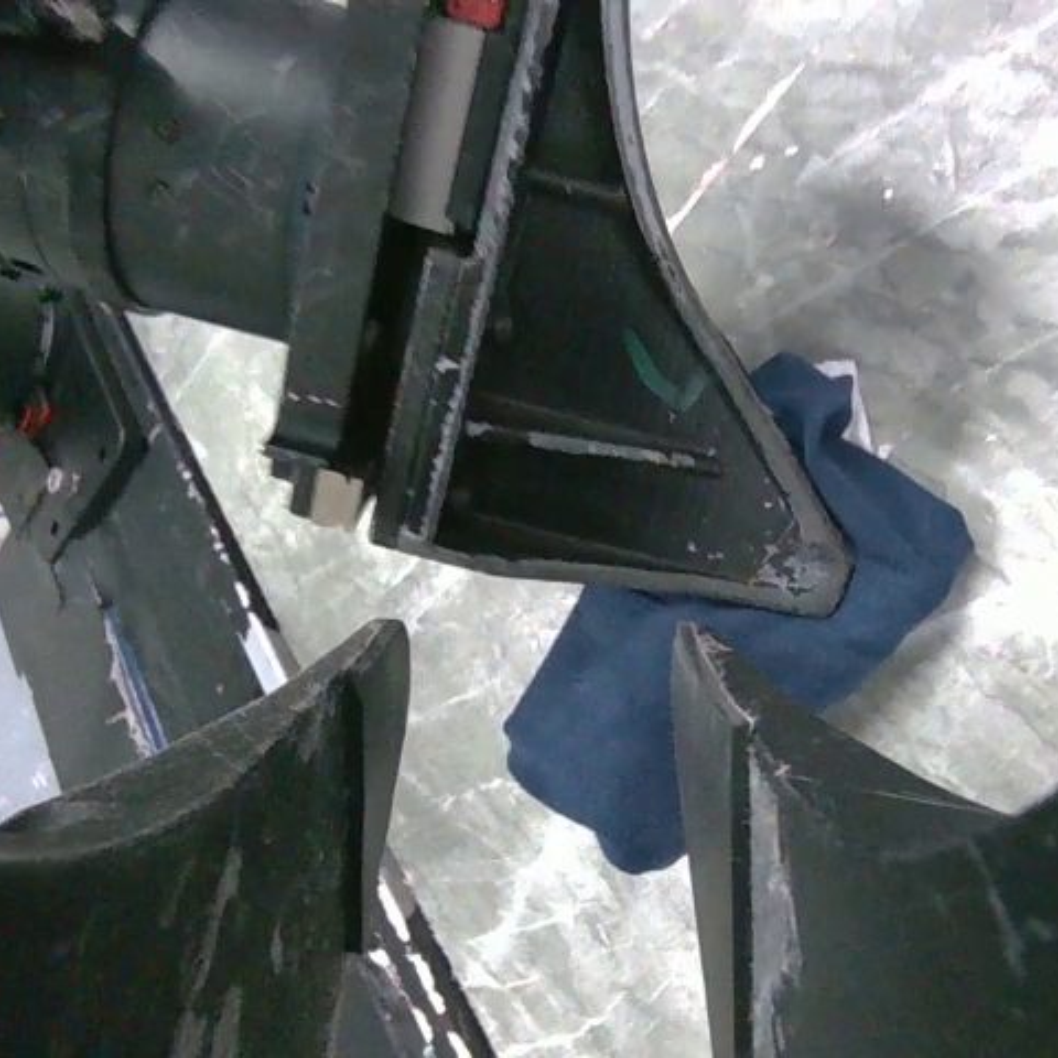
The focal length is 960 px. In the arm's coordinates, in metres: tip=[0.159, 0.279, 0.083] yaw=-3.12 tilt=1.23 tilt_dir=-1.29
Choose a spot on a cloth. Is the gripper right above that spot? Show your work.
Cloth: pixel (591, 721)
Spot straight below the gripper: (753, 683)
Gap right in the picture ≈ -0.024 m
Gap up in the picture ≈ -0.008 m
Picture right, in the arm's axes = (cos(yaw), sin(yaw)) = (cos(-3.12), sin(-3.12)) = (-1.000, -0.022)
Picture up, in the arm's axes = (-sin(yaw), cos(yaw)) = (0.022, -1.000)
Move = gap right × picture right + gap up × picture up = -0.024 × (-1.000, -0.022) + (-0.008) × (0.022, -1.000) = (0.024, 0.009) m
New position = tip + move = (0.159, 0.279) + (0.024, 0.009) = (0.183, 0.288) m
Distance to move = √(0.024² + 0.009²) = 0.026 m
Lined up (within 0.02 m)? 0.026 ≥ 0.02, so no
